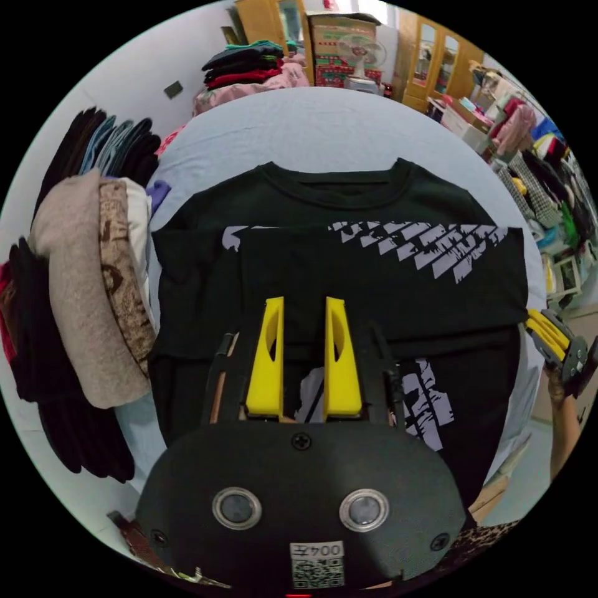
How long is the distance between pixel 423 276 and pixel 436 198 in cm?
13.9

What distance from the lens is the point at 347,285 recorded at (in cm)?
17.1

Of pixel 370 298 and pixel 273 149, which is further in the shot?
pixel 273 149

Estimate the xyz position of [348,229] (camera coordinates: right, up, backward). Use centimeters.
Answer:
(5.4, 8.5, -18.3)

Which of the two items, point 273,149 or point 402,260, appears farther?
point 273,149

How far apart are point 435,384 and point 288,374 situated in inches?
6.78

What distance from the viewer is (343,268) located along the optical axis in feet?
0.576

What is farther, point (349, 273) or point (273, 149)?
point (273, 149)

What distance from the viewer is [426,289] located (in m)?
0.163

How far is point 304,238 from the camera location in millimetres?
184

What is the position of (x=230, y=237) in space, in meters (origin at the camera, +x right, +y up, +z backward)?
(-0.084, 0.081, -0.191)

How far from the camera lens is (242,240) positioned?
0.187m

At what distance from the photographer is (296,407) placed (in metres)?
0.168

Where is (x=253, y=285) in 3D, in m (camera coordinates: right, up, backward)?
(-0.049, 0.020, -0.175)

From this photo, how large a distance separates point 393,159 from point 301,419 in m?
0.390

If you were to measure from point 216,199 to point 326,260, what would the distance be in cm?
18.0

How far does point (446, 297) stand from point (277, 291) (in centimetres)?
18.9

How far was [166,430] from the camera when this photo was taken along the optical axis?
6.87 inches

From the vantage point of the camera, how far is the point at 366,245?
0.580 feet

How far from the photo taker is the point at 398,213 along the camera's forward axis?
18.4cm

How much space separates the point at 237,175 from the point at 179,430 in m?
0.373
